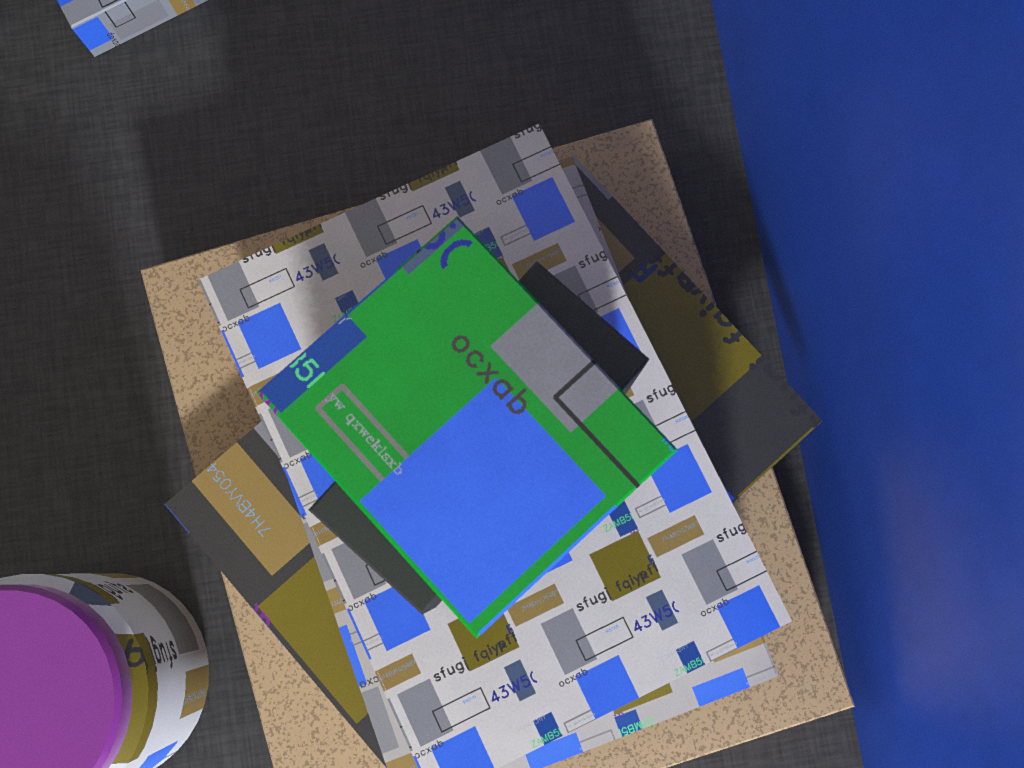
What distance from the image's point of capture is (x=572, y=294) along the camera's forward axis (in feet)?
1.120

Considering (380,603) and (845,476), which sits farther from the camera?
(845,476)

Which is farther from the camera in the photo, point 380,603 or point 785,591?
point 785,591

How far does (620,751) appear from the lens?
0.460 m

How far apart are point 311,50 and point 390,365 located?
0.294 m

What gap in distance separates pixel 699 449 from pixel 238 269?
0.567 feet

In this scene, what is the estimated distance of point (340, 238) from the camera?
0.413 meters

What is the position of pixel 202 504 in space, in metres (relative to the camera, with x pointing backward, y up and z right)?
(-0.460, -0.047, -0.122)

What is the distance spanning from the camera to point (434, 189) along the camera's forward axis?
0.416 m

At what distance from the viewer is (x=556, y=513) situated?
0.994 ft

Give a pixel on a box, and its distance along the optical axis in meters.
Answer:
(467,425), 0.307 meters

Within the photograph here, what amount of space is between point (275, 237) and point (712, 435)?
0.199 metres

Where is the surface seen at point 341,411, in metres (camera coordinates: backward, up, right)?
(-0.307, -0.007, -0.045)

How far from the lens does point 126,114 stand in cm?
54.7

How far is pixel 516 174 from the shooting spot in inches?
16.41

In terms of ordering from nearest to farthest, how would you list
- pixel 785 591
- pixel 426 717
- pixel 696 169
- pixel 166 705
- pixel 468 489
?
pixel 468 489, pixel 426 717, pixel 166 705, pixel 785 591, pixel 696 169

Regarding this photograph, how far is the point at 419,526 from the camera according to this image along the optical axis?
0.992 ft
